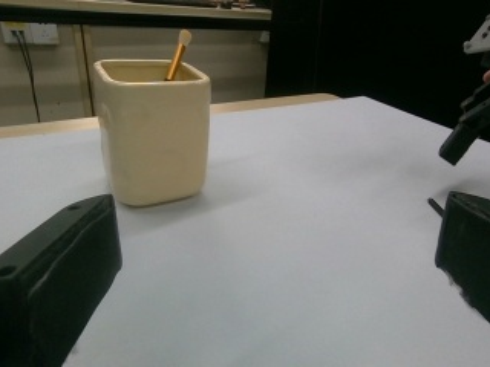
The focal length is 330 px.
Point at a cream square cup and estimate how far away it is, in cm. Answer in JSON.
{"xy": [150, 110], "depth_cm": 24.6}
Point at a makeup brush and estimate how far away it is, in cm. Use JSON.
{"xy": [184, 34], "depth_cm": 30.4}
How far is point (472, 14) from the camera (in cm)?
97.4
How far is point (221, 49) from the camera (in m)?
1.720
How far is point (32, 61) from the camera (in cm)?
124.9
